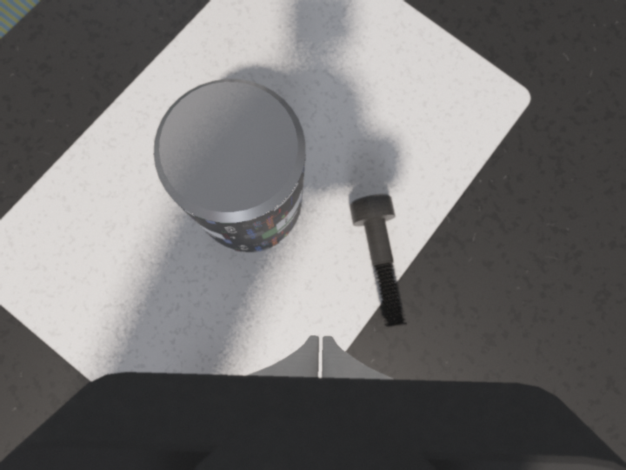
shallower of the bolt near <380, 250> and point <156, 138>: point <156, 138>
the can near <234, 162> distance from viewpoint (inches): 8.4
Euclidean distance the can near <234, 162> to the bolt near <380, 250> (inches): 5.0
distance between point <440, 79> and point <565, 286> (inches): 7.1
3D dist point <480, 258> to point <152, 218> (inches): 9.3
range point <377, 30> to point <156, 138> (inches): 8.6
